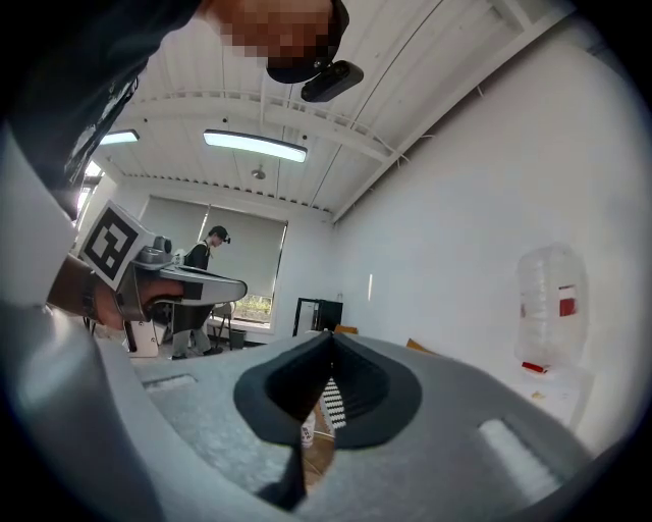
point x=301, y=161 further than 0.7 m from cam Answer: yes
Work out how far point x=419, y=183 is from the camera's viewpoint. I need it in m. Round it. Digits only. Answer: 1.4
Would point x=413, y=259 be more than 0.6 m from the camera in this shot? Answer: yes
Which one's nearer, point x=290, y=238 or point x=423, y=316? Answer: point x=423, y=316
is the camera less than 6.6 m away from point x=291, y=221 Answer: yes
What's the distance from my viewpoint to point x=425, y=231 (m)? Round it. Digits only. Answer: 1.3
